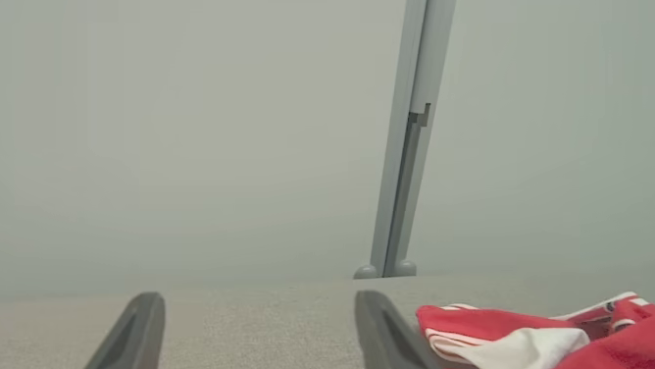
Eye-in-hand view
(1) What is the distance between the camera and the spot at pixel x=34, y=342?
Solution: Roughly 34.6 centimetres.
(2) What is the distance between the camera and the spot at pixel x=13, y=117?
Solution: Roughly 60.0 centimetres.
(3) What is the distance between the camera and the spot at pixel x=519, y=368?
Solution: Roughly 27.8 centimetres.
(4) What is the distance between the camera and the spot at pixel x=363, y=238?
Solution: Roughly 81.6 centimetres.
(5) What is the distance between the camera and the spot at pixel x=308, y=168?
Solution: Roughly 75.0 centimetres.
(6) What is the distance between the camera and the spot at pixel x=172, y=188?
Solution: Roughly 69.2 centimetres.
